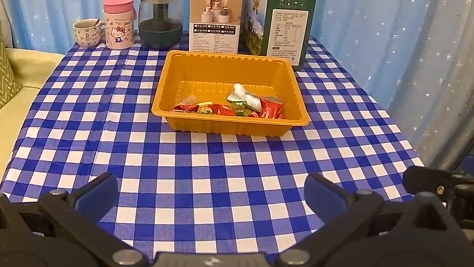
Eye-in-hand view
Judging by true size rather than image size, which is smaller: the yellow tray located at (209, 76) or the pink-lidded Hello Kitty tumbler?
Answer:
the pink-lidded Hello Kitty tumbler
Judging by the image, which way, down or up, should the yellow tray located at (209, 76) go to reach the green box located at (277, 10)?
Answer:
up
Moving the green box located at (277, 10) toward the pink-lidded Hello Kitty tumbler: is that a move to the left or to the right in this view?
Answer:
left
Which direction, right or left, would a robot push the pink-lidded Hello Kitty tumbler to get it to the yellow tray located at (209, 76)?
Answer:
right
